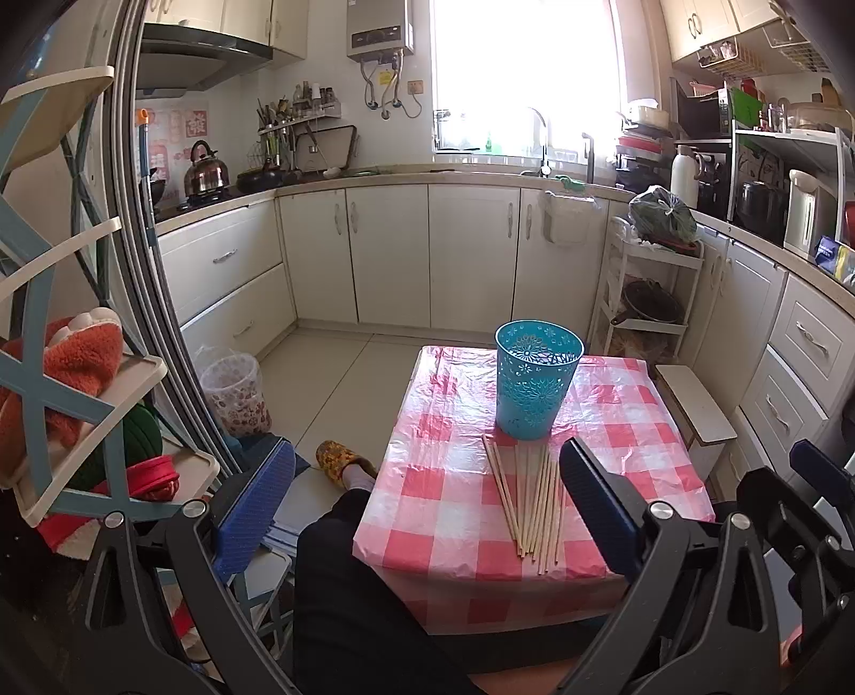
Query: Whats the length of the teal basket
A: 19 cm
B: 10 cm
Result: A
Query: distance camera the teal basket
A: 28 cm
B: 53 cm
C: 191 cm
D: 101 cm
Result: B
